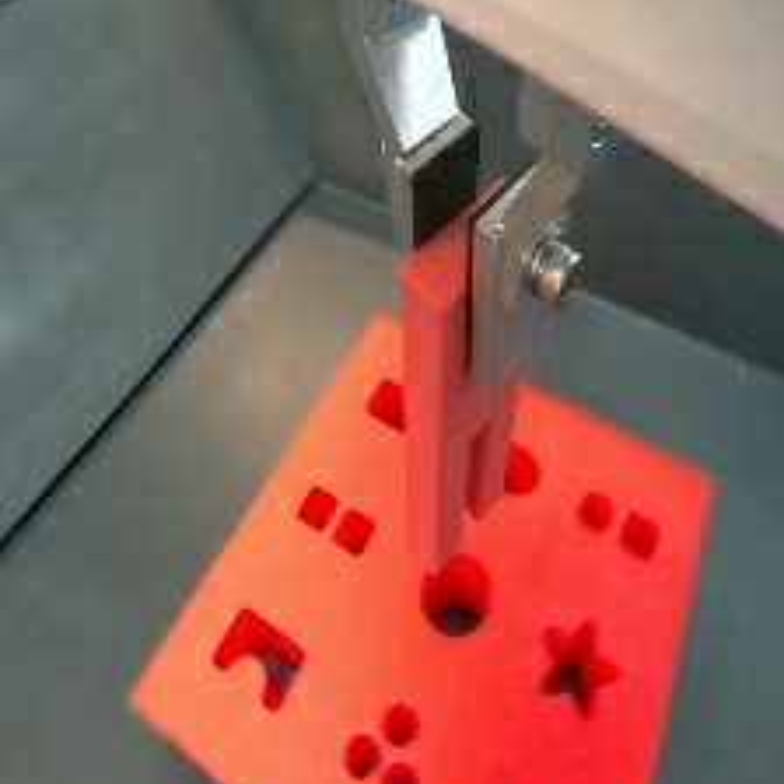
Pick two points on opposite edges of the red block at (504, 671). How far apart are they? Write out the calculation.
True span ≈ 22.6 cm
Edges: (235, 536), (654, 746)
Apparent span = sqrt((654 - 235)^2 + (746 - 536)^2) = 469 px
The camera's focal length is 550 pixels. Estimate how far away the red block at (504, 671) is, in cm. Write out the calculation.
Distance = focal length * true span / apparent span = 550 * 22.6 / 469 = 26.5 cm
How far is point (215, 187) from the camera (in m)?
0.465
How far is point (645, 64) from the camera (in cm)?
6.9
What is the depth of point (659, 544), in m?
0.294
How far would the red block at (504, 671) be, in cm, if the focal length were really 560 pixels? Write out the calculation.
Distance = focal length * true span / apparent span = 560 * 22.6 / 469 = 27.0 cm
